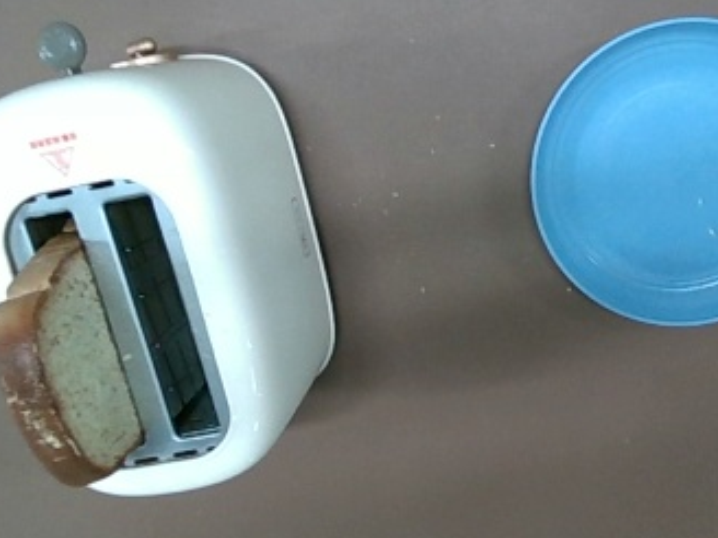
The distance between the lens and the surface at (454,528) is 63 centimeters.
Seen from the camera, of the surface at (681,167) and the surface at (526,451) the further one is the surface at (526,451).
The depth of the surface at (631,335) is 57 centimeters.
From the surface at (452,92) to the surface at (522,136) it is 5 centimeters.
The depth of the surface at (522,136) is 55 centimeters.
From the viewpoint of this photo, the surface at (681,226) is 54 centimeters away.
